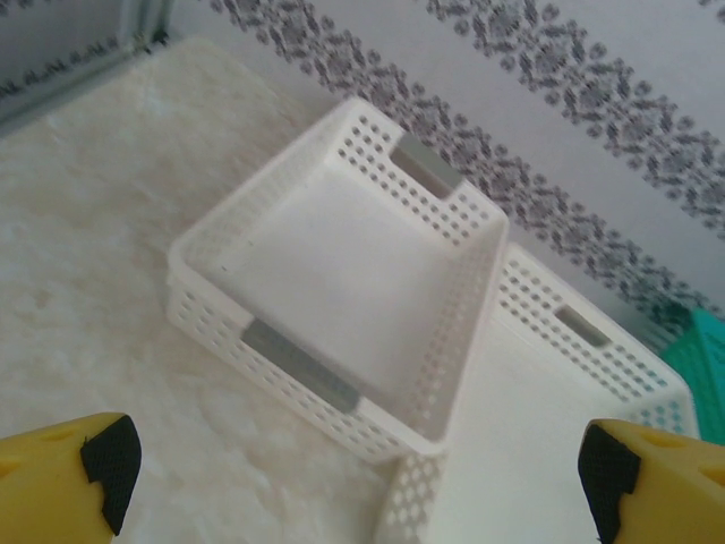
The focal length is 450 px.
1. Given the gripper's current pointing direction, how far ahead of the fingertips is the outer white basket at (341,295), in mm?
292
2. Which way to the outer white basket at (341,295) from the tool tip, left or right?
left
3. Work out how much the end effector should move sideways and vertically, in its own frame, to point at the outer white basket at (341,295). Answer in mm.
15 to the left / 125 down
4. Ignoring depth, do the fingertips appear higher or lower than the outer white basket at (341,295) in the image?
lower
